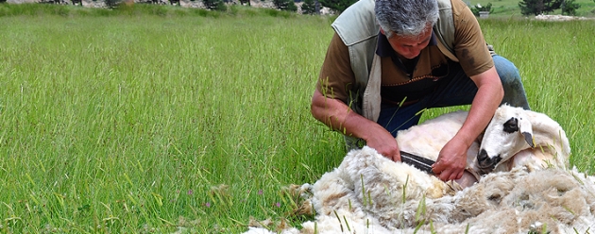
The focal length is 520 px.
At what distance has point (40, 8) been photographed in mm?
21016

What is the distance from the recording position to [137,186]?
9.59 feet

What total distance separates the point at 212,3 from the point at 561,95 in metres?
27.8

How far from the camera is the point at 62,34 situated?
34.9 ft

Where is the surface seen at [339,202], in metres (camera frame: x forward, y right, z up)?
(2.61, 0.21, -0.43)

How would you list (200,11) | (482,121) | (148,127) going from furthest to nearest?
(200,11) → (148,127) → (482,121)

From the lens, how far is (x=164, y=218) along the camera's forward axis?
2686 millimetres

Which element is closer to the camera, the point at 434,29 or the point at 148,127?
the point at 434,29

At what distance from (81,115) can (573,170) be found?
3343mm

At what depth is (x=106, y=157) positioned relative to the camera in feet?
10.5

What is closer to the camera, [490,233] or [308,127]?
[490,233]

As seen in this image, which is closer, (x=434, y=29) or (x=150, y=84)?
(x=434, y=29)

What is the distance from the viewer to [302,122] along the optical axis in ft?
12.2

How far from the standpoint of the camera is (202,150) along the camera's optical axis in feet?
10.9

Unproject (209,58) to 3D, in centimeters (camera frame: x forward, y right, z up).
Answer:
(677, -115, 77)

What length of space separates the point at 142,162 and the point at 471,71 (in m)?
2.03

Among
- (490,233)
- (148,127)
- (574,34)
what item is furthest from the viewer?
(574,34)

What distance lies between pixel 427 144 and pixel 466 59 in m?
0.57

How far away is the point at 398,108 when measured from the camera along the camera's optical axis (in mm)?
3496

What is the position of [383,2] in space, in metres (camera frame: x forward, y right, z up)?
(2.62, 0.44, 0.58)

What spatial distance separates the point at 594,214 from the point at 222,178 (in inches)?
77.2

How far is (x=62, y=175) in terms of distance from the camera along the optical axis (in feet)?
9.61

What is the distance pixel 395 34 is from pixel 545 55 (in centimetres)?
427
